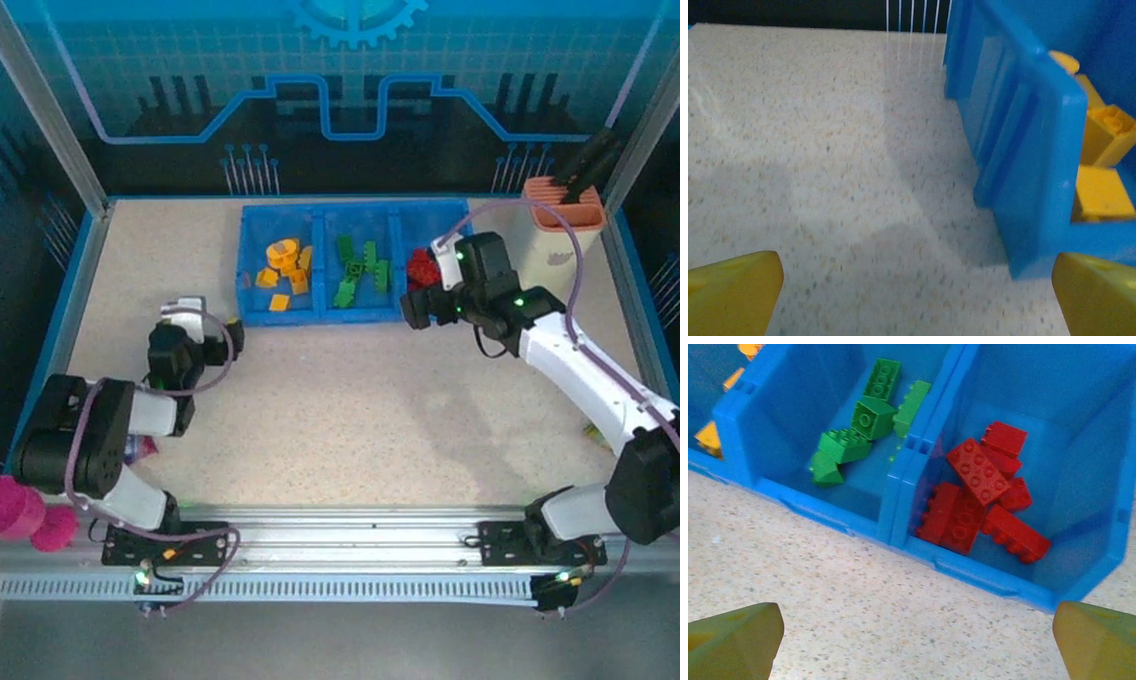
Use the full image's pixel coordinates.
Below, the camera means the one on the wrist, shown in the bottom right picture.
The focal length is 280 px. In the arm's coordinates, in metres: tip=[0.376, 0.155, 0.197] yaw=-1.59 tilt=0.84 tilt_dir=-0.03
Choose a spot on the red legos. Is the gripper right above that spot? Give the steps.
Red legos: pixel (982, 498)
Spot straight below the gripper: (915, 621)
Error right in the picture ≈ 0.063 m
Error up in the picture ≈ 0.107 m
Picture right, in the arm's axes = (cos(yaw), sin(yaw)) = (cos(-1.59), sin(-1.59)) = (-0.019, -1.000)
Picture up, in the arm's axes = (-sin(yaw), cos(yaw)) = (1.000, -0.019)
Move = error right × picture right + error up × picture up = 0.063 × (-0.019, -1.000) + 0.107 × (1.000, -0.019) = (0.106, -0.065) m
New position = tip + move = (0.376, 0.155) + (0.106, -0.065) = (0.482, 0.090) m
Distance to move = √(0.106² + (-0.065)²) = 0.124 m
Lined up (within 0.02 m)? 0.124 ≥ 0.02, so no
